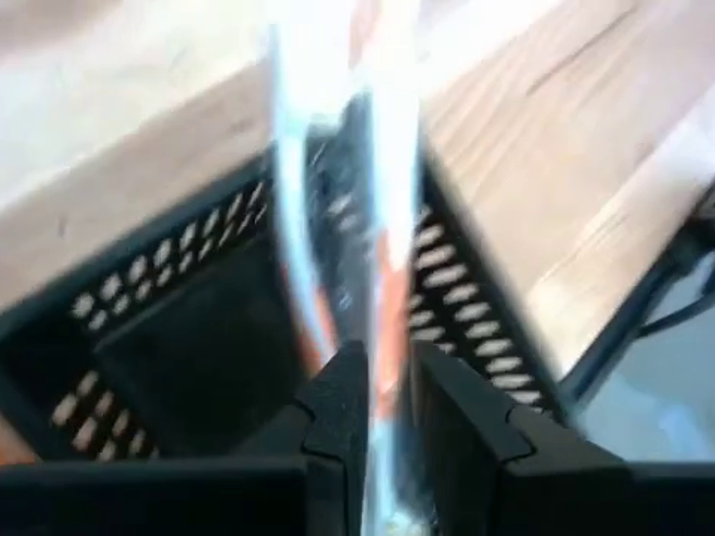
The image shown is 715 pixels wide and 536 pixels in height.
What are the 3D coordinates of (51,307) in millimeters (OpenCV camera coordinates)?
(-59, 8, 90)

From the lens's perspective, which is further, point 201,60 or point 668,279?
point 668,279

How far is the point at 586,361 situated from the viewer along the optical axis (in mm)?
233

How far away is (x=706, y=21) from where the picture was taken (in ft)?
0.975

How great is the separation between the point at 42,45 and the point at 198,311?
91mm

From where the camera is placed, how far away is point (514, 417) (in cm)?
6.9

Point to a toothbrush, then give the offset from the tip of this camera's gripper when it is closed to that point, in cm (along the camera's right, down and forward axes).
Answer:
(338, 224), offset (-1.1, -3.1, 0.7)

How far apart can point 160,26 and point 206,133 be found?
0.037 metres

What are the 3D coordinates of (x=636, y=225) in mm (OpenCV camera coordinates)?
(146, -22, 256)

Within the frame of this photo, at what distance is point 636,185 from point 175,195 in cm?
23.2

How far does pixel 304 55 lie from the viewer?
0.101 meters

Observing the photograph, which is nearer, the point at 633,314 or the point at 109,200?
the point at 109,200

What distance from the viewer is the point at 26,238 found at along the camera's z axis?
13.3 centimetres

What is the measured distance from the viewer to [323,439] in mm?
63

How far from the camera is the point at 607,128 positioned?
0.250 metres

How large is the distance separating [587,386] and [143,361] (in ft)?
0.650

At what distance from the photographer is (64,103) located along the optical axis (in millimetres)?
140

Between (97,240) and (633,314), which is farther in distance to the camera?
(633,314)

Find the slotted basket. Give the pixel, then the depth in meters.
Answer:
(206,328), 0.153 meters
